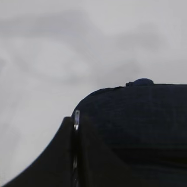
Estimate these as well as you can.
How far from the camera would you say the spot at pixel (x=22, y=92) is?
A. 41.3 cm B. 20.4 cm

A

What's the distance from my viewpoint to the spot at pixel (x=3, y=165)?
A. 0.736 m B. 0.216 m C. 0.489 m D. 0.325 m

D

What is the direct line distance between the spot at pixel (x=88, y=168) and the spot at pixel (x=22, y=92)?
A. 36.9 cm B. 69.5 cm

A

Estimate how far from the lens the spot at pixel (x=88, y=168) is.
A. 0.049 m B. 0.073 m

B

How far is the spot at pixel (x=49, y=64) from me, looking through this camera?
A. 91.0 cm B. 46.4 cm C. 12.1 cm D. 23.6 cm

B

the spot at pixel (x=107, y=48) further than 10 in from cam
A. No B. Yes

B

